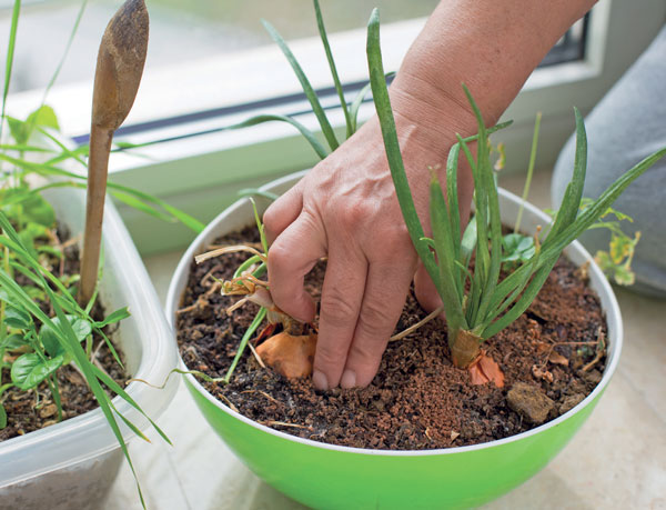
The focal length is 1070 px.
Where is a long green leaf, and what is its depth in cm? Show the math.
Pixel: (395, 150)
Edge pixels: (373, 10), (440, 292)
Size in pixels = √((440 - 373)² + (292 - 10)²) = 290 px
True size ≈ 13.8 cm
Distance = focal length · true size / size in pixels = 1070 · 13.8 / 290 = 50.9 cm
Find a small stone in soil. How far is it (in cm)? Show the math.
Pixel: (530, 402)
Edge pixels: (511, 389), (547, 415)
Size in pixels = √((547 - 511)² + (415 - 389)²) = 44 px
True size ≈ 2.3 cm
Distance = focal length · true size / size in pixels = 1070 · 2.3 / 44 = 55.9 cm
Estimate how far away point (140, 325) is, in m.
0.596
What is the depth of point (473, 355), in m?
0.574
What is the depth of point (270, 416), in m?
0.562
